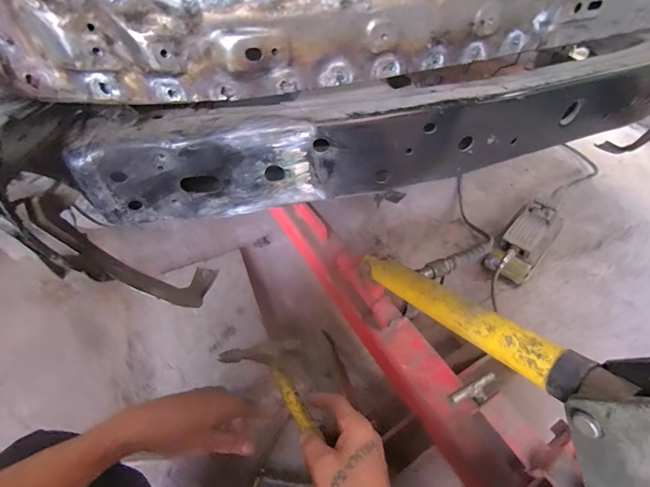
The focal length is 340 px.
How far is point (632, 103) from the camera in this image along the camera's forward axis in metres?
0.46

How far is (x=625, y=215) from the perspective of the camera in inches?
46.67

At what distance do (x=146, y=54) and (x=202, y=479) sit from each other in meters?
0.75

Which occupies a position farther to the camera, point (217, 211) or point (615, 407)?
point (217, 211)

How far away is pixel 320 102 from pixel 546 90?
260 millimetres

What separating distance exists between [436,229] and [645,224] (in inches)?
30.01

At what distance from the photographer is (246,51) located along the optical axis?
1.029 feet

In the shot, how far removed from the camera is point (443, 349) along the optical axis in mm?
868

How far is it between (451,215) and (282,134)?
97.4 centimetres

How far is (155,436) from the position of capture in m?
0.37

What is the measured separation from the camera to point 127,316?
105.2 cm

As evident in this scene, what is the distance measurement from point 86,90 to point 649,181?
176.2 cm

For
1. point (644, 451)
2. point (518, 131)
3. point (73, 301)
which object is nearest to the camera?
point (644, 451)

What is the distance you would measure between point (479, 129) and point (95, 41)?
387 millimetres

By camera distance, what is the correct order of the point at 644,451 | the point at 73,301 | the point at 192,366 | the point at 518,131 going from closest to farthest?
1. the point at 644,451
2. the point at 518,131
3. the point at 192,366
4. the point at 73,301

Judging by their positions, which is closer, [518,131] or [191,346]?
[518,131]

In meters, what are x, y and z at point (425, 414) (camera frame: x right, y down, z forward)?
(0.194, 0.327, 0.655)

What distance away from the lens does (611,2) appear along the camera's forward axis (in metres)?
0.39

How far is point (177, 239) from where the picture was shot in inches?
49.33

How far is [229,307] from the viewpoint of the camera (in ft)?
3.27

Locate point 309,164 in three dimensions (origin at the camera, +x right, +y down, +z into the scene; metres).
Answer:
(-0.016, -0.092, 0.395)

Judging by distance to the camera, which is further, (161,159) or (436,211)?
(436,211)

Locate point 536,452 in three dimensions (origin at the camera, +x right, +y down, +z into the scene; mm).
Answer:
(306, 301, 483)
